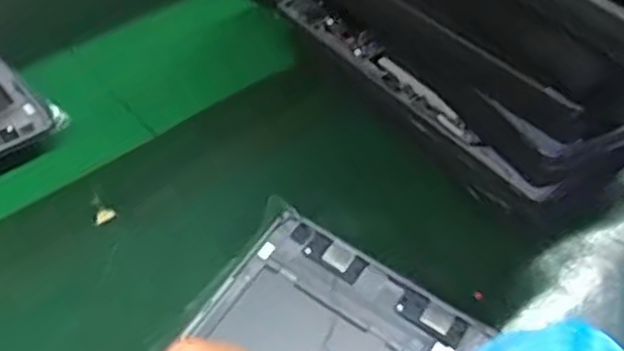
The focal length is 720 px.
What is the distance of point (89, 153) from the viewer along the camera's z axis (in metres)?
0.531

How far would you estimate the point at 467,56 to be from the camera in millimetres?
497

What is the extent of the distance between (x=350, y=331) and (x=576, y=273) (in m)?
0.164

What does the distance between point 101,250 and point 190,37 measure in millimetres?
207

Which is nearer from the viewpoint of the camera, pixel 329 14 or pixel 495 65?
pixel 495 65

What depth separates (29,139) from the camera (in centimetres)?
49.9

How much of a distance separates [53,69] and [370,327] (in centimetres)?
33.8

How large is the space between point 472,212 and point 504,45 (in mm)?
117

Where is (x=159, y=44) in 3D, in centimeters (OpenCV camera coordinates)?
(-12.8, -11.0, 58.9)

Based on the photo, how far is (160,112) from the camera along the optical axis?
1.826 ft

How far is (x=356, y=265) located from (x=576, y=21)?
191 mm

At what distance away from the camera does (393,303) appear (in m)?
0.450

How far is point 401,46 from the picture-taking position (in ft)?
1.791

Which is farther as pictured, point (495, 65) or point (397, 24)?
point (397, 24)

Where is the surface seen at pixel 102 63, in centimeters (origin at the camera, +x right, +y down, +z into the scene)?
(-17.7, -9.4, 58.7)

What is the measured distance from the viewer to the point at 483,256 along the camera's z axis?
51.1 cm

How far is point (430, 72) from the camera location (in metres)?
0.537

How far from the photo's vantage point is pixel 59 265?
0.460 metres

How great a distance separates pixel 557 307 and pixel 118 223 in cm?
29.0

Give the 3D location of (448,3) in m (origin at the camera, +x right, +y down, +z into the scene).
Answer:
(0.086, -0.111, 0.466)
